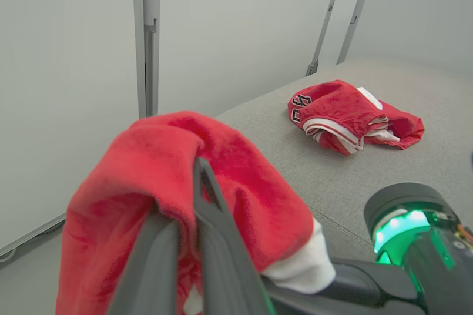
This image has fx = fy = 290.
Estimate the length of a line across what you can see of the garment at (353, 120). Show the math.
Actual size ≈ 23.0 cm
Opposite edges: (292, 98), (414, 143)
Size in the image = √((414 - 292)² + (143 - 98)²) = 130 px
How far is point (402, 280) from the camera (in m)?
0.10
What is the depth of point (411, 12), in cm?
111.8
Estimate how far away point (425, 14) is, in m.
1.08
